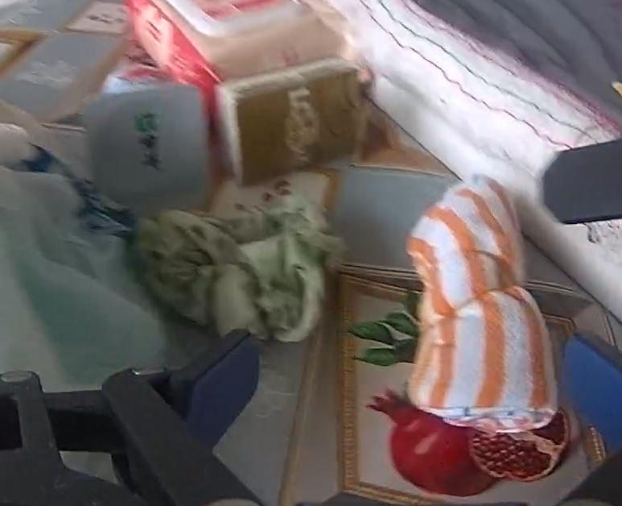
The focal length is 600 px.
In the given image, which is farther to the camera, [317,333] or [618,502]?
[317,333]

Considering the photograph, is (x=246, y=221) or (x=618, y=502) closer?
(x=618, y=502)

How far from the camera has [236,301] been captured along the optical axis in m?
0.233

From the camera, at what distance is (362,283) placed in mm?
267

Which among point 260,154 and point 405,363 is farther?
point 260,154

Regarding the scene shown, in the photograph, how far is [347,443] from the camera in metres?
0.209

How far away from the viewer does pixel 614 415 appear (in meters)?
0.106

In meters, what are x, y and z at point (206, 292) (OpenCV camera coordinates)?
(-0.041, 0.016, 0.234)

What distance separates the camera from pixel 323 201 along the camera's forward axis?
30.7 centimetres

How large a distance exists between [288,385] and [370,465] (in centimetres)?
4.5

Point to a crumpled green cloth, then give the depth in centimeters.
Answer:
(237, 271), 23.7 centimeters

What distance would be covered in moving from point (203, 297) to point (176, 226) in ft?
0.108

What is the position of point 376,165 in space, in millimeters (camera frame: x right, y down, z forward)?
(36, -48, 328)

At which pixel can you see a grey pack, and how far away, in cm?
(149, 150), 29.1 cm

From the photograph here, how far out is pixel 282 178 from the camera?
322mm

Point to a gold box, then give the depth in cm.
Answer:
(298,126), 31.4 cm

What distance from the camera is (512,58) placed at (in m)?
0.314

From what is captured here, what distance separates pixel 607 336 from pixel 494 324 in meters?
0.075

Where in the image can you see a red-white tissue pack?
(229,21)

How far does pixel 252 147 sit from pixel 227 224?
0.216ft

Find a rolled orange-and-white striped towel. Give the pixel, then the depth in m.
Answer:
[479,303], 0.212 m

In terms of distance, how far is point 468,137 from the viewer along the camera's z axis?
0.311 metres
